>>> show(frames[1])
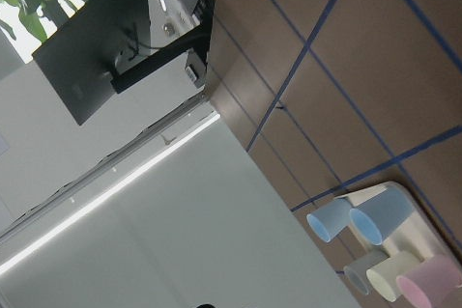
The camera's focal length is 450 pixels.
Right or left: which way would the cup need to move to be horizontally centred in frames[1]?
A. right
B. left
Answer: B. left
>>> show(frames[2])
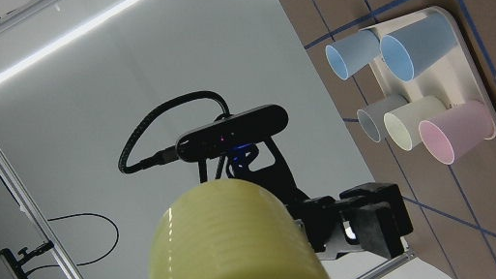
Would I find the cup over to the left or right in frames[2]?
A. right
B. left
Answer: A. right
